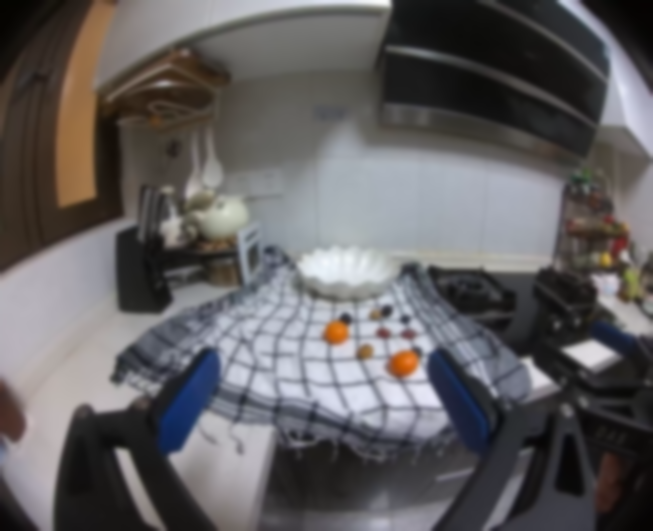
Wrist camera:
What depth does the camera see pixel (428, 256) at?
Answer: 80.5 cm
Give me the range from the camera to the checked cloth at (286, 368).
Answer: 40.3 cm
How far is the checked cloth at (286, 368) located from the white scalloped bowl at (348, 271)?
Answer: 43.3 cm
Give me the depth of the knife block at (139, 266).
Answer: 50.0 cm
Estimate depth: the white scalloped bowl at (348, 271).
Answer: 77.4 cm
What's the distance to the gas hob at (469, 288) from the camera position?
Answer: 56.6 cm
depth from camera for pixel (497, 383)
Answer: 31.1 cm
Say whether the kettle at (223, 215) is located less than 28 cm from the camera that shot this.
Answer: no
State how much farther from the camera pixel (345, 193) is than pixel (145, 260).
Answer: 25.8 cm
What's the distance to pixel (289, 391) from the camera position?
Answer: 35.3 cm
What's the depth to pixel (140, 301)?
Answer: 54.1 cm
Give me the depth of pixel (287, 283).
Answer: 72.8 cm
